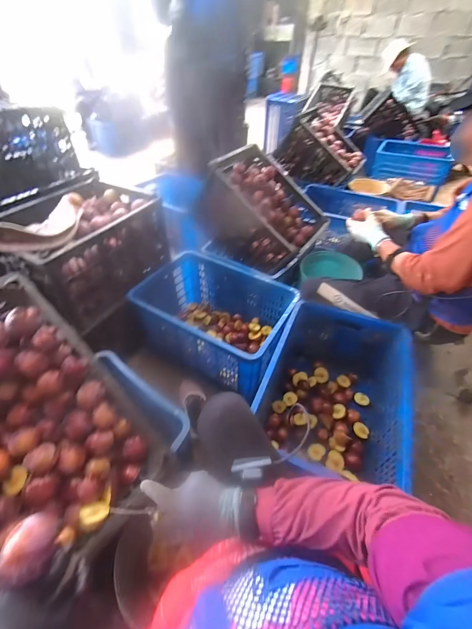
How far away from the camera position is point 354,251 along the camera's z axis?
1.596 metres

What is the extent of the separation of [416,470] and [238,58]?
6.202 ft

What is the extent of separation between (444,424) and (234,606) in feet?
3.437

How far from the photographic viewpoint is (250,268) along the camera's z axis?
3.975ft

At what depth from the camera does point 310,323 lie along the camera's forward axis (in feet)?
3.694

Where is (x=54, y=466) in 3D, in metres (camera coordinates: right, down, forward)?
(-0.342, 0.286, 0.523)

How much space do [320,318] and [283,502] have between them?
0.805 m

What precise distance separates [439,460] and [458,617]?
0.926m

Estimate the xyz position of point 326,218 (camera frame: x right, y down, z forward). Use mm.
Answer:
(420, -449, 1293)

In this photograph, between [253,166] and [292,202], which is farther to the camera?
[292,202]

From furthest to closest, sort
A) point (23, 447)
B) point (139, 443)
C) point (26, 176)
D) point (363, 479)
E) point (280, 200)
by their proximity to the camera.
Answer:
point (280, 200)
point (26, 176)
point (363, 479)
point (139, 443)
point (23, 447)

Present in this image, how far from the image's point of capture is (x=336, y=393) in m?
1.048

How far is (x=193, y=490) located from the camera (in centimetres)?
40.9

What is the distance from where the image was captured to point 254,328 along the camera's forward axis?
1.209 metres

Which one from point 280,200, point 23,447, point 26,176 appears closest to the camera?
point 23,447

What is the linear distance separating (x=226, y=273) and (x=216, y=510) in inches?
37.20

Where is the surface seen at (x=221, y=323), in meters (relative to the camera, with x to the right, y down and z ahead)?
(-0.068, 0.042, 1.262)

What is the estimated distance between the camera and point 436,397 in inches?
39.77

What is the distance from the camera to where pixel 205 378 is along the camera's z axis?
1029 millimetres

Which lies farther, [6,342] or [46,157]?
[46,157]

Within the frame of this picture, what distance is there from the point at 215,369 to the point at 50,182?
95.1 cm

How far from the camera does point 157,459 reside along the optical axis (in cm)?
57.5

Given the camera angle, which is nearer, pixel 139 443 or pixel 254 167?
pixel 139 443
